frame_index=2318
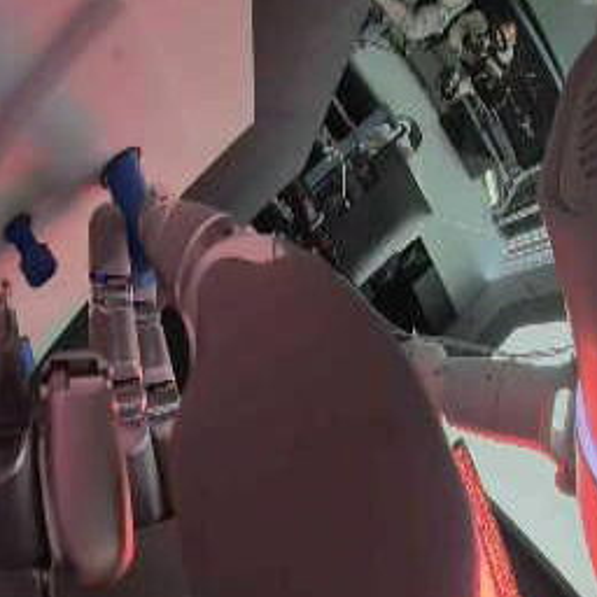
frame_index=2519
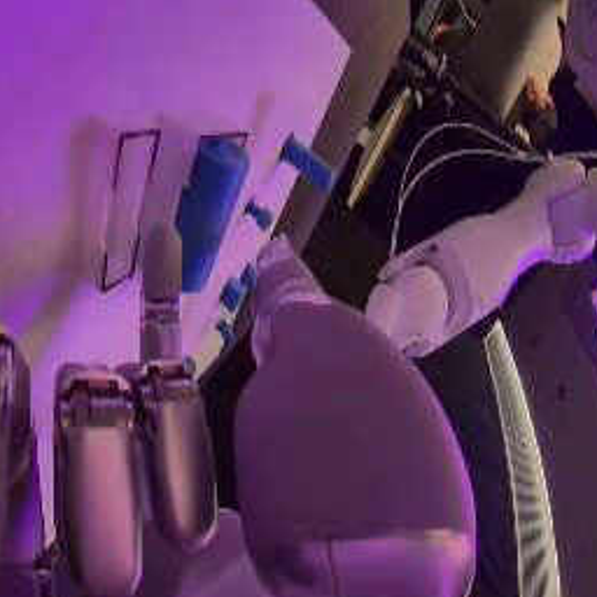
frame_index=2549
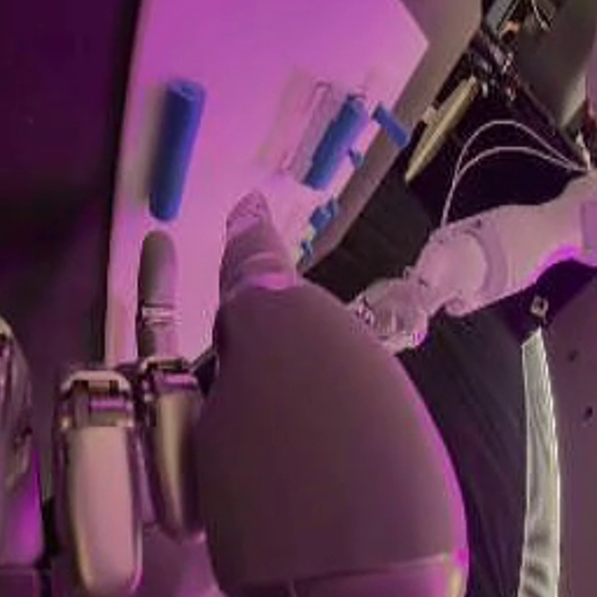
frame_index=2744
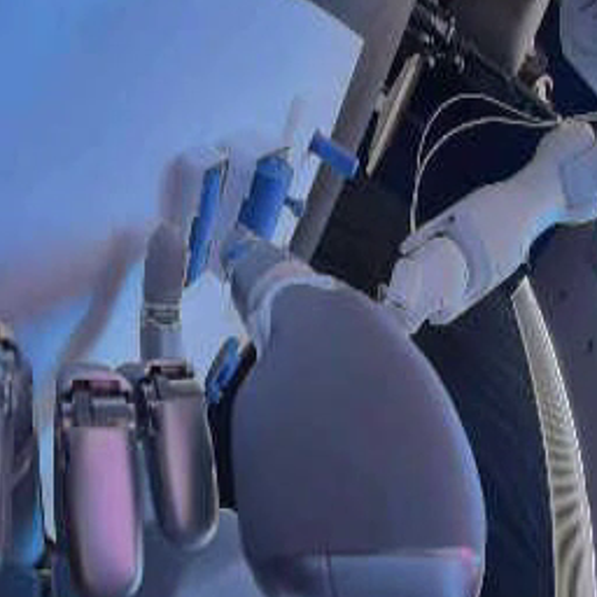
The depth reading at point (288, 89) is 188 mm.
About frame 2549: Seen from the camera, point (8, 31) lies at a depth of 42 mm.
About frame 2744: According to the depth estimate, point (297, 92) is 205 mm from the camera.
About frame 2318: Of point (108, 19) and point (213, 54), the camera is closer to point (108, 19).
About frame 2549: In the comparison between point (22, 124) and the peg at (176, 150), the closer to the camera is point (22, 124).
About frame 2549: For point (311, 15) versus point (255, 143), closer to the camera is point (311, 15).
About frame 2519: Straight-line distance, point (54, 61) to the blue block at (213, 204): 78 mm.
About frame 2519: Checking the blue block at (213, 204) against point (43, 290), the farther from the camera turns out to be the blue block at (213, 204).
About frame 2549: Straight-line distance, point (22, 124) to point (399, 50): 328 mm.
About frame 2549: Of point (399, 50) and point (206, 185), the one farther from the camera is point (399, 50).
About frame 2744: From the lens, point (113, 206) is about 94 mm away.
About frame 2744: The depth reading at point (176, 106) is 103 mm.
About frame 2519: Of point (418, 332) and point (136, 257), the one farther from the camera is point (418, 332).
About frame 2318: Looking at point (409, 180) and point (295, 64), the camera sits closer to point (295, 64).
